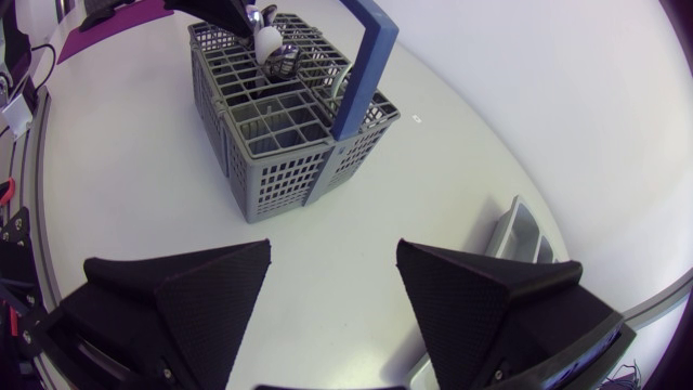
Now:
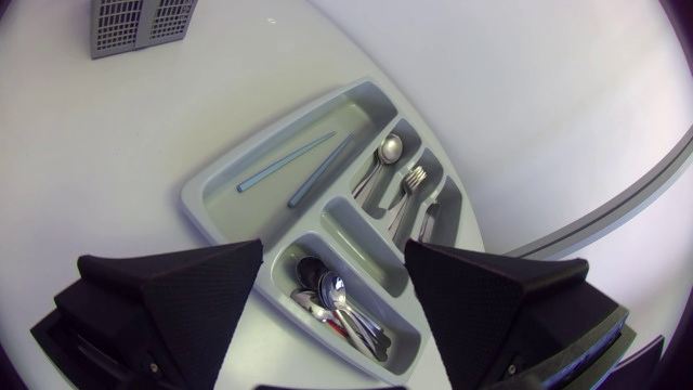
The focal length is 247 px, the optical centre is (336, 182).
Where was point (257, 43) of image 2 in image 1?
[418, 165]
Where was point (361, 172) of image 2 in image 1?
hidden
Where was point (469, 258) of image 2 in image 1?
on the gripper
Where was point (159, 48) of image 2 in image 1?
[329, 197]
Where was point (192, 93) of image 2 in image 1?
[384, 262]
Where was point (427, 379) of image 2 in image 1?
out of view
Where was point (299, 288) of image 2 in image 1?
out of view
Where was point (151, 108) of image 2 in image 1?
[351, 292]
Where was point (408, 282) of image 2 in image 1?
hidden
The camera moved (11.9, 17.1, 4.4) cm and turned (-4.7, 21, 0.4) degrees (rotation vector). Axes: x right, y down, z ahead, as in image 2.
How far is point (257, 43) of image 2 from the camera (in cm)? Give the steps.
Match in image 1: (418, 165)
Lens distortion: too large to triangulate
Depth by eye ≈ 34.7 cm
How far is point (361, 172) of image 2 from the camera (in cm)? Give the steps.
Match in image 1: hidden, so can't triangulate
Depth by eye ≈ 34.6 cm
